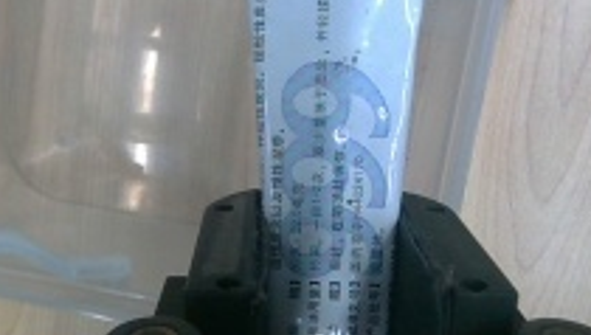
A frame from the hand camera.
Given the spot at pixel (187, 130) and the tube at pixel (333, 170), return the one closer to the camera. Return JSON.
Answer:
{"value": "tube at pixel (333, 170)"}
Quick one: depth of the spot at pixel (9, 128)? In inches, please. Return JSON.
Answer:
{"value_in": 10.7}
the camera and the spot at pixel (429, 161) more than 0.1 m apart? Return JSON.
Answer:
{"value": true}
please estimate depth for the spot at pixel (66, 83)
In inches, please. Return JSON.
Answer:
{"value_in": 10.5}
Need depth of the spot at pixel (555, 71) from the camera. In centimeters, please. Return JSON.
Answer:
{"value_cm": 24.4}
